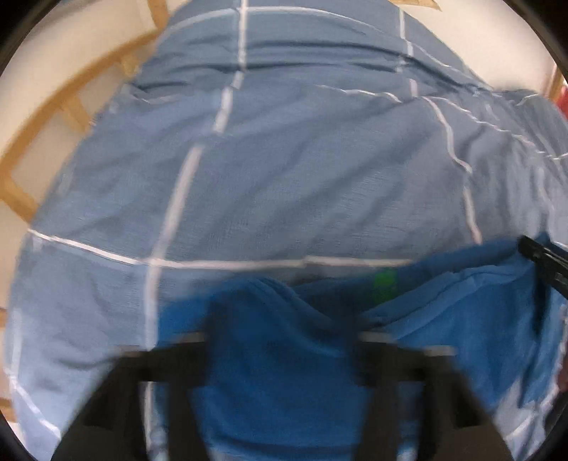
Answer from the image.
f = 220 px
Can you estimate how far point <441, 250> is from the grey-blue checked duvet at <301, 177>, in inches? 5.9 inches
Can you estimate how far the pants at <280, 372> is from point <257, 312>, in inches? 1.6 inches
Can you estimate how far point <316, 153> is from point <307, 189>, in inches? 1.9 inches
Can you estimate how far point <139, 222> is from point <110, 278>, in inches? 2.7 inches
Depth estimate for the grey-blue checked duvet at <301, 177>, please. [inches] 7.7 inches
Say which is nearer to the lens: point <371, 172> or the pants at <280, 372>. the pants at <280, 372>
